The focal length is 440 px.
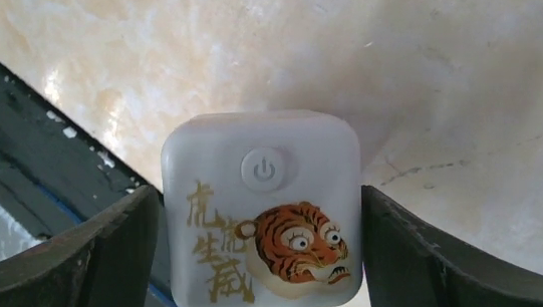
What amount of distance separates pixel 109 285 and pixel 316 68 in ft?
0.351

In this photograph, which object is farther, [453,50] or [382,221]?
[453,50]

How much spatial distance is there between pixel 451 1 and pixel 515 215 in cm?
7.6

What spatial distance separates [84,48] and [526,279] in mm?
229

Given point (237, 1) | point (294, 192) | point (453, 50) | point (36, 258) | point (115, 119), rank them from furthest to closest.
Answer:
point (115, 119) → point (237, 1) → point (453, 50) → point (294, 192) → point (36, 258)

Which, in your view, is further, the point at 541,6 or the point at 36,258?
the point at 541,6

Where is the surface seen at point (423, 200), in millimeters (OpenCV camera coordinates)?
(58, 18, 166)

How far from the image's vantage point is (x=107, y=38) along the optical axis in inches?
8.71

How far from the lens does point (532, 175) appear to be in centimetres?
14.3

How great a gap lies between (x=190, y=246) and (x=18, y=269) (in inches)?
1.84

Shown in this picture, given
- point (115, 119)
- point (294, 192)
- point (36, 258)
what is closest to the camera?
point (36, 258)

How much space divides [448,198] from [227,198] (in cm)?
8.8

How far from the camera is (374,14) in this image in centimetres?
14.9

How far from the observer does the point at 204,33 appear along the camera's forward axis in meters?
0.189

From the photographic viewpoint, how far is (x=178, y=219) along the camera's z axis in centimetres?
11.9

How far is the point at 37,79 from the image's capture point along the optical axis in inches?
10.48

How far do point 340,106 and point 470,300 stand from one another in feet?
0.355

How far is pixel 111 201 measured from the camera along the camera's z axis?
268 mm

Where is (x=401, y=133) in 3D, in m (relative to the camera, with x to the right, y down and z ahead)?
(0.048, -0.007, 0.160)

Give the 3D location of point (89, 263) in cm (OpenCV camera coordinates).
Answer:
(-3.8, 2.3, 9.1)

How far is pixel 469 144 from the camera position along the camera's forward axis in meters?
0.150

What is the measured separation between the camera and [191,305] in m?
0.123

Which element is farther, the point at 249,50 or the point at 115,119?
the point at 115,119
